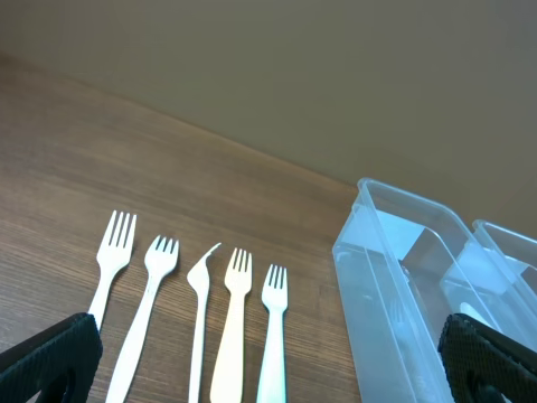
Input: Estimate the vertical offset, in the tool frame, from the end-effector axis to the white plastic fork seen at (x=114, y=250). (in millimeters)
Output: down: 108
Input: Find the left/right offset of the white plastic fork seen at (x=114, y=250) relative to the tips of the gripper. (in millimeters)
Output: left: 142
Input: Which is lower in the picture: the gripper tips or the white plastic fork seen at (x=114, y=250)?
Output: the gripper tips
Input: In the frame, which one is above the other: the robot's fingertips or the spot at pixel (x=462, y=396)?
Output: the robot's fingertips
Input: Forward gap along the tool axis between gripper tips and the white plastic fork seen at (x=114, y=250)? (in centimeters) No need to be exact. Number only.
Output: 20
